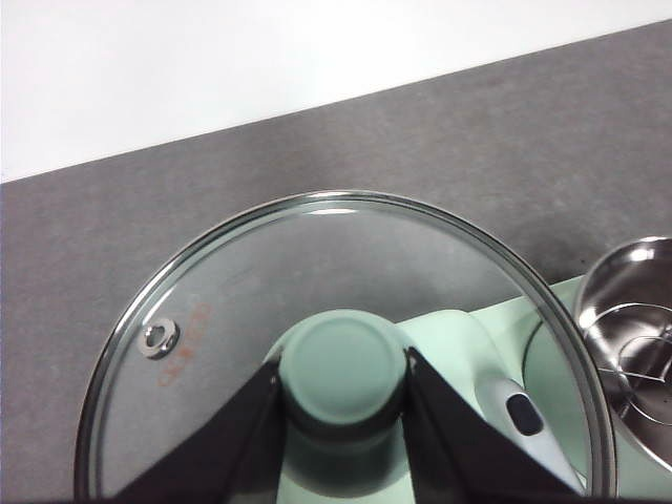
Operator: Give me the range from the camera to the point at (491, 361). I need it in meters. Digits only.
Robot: 0.328
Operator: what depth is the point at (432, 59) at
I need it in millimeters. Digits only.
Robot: 573
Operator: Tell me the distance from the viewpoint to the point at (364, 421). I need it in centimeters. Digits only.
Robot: 10.0
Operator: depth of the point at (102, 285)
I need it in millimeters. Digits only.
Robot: 453
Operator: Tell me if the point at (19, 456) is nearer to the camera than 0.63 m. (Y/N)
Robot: Y
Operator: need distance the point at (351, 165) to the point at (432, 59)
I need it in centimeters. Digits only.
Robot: 17.4
